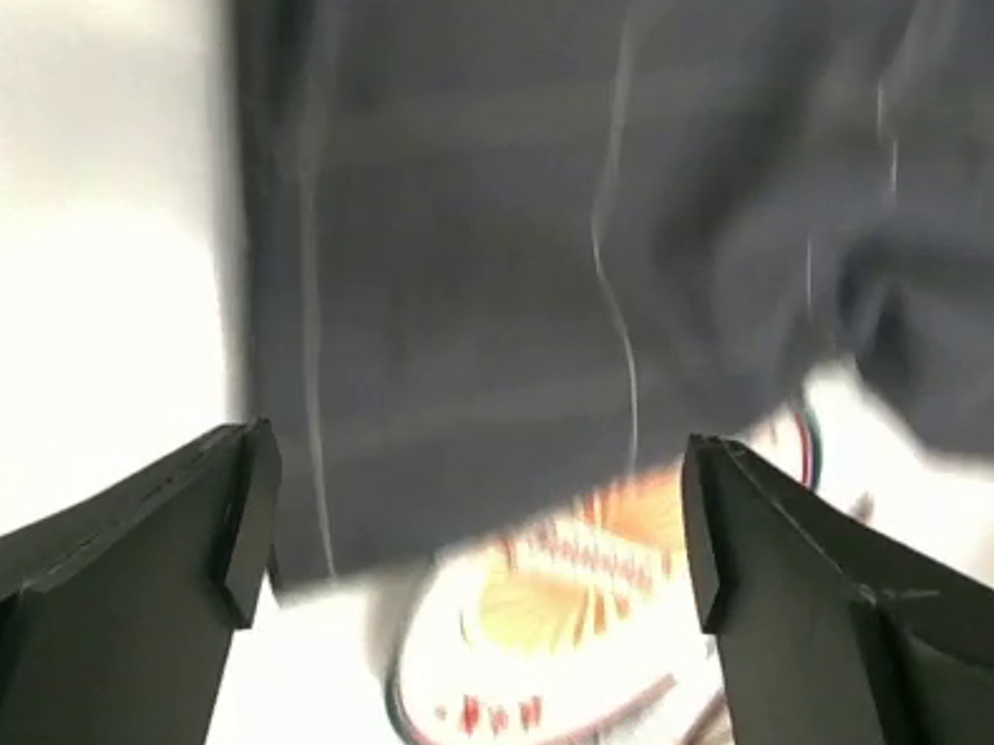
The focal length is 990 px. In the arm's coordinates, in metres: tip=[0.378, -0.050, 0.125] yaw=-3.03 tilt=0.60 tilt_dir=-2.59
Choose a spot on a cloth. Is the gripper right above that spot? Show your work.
Cloth: pixel (690, 69)
Where the gripper would land: (234, 164)
Gap right in the picture ≈ 0.132 m
Gap up in the picture ≈ -0.003 m
Picture right, in the arm's axes = (cos(yaw), sin(yaw)) = (cos(-3.03), sin(-3.03)) = (-0.994, -0.111)
Picture up, in the arm's axes = (-sin(yaw), cos(yaw)) = (0.111, -0.994)
Move = gap right × picture right + gap up × picture up = 0.132 × (-0.994, -0.111) + (-0.003) × (0.111, -0.994) = (-0.132, -0.012) m
Target = tip + move = (0.378, -0.050) + (-0.132, -0.012) = (0.246, -0.062) m
Distance to move = √((-0.132)² + (-0.012)²) = 0.133 m
Lined up (within 0.02 m)? 0.133 ≥ 0.02, so no
